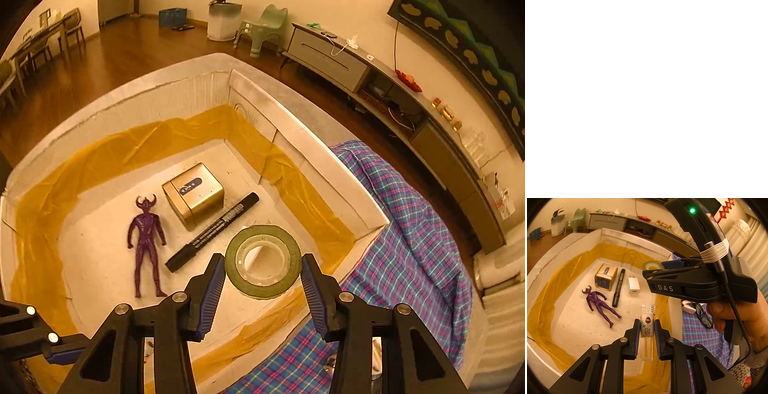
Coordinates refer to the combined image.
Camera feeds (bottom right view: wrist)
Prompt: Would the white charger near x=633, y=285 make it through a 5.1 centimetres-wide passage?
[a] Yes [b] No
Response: [a]

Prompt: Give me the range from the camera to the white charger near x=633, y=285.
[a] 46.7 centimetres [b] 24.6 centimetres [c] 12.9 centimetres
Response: [b]

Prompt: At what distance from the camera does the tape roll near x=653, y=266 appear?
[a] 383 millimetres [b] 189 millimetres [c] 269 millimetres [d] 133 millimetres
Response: [b]

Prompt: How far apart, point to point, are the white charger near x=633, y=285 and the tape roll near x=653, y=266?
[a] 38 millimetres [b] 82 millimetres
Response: [b]

